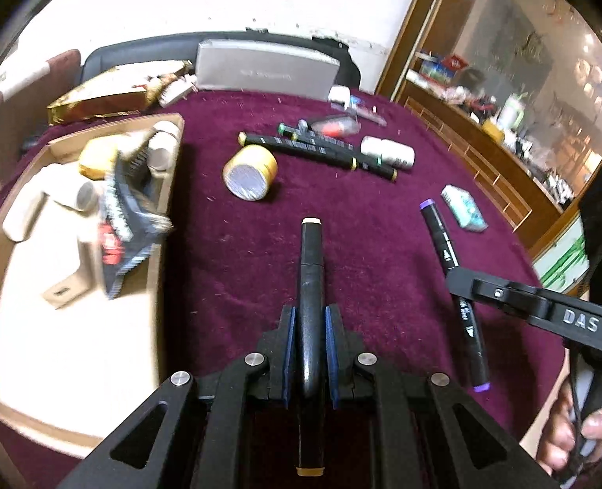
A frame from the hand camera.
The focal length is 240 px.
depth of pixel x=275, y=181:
24 cm
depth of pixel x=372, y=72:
145 cm
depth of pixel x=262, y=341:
9 cm
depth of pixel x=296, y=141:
29 cm
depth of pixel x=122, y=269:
12 cm
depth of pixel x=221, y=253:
17 cm
